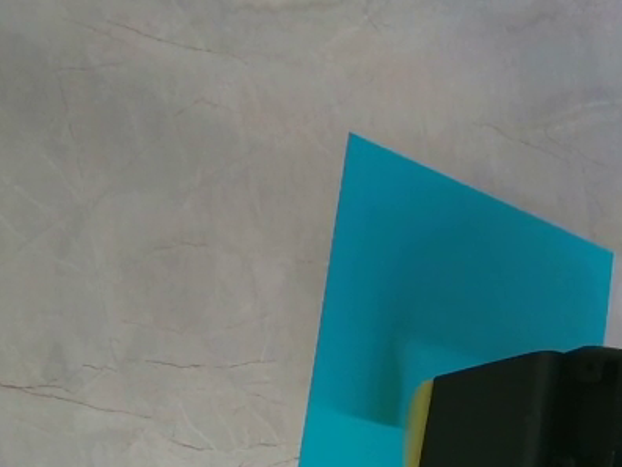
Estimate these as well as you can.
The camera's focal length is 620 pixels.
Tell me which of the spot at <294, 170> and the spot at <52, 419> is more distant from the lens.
The spot at <294, 170>
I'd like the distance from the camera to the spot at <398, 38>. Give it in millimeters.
236 millimeters
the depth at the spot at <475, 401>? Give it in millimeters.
176 millimeters
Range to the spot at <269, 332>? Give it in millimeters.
190 millimeters
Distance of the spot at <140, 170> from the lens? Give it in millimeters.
165 millimeters
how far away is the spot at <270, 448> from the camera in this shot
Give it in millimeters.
188 millimeters
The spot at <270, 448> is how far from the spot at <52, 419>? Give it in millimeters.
71 millimeters
